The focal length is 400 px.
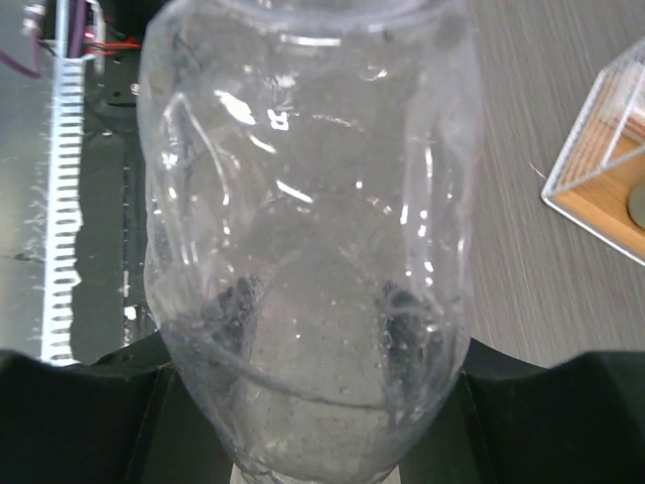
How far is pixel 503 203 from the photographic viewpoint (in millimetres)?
419

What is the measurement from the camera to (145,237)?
36.7cm

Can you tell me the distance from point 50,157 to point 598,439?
452 mm

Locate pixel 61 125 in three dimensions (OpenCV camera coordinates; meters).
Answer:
(-0.255, -0.113, 0.380)

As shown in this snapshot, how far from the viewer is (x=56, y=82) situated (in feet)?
1.276

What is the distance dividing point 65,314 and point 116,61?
0.255 meters

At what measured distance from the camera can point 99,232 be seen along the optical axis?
36.2 centimetres

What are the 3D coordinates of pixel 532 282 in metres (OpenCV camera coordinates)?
(0.215, 0.042, 0.404)

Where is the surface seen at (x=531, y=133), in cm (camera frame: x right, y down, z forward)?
(23.5, -12.2, 44.3)

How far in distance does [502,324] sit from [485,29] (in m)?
0.344

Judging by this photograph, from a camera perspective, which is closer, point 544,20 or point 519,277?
point 519,277

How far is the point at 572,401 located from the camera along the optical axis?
37mm

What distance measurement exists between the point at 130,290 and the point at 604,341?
46.7cm

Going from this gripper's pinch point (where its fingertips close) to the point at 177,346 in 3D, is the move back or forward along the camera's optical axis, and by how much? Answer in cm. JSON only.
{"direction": "back", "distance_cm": 6.6}

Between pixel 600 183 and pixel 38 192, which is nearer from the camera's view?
pixel 38 192

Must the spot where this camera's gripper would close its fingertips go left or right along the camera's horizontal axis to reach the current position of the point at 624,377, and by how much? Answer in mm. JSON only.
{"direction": "right", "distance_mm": 28}

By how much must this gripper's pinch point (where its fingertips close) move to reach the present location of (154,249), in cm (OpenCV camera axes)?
(-15.1, -1.1, 20.7)

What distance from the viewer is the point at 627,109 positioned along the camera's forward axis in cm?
41.0

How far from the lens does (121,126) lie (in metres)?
0.386

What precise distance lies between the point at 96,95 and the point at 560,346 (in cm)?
52.8

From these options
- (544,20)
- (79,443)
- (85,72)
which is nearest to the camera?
(79,443)

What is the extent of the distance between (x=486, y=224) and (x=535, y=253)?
0.198 feet

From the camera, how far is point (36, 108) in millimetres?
381

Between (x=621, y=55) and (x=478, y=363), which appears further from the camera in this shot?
(x=621, y=55)

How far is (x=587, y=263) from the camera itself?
0.416m

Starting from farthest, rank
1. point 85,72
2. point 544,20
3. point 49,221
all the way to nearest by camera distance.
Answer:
point 544,20 → point 85,72 → point 49,221

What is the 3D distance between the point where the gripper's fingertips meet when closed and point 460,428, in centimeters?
9.6
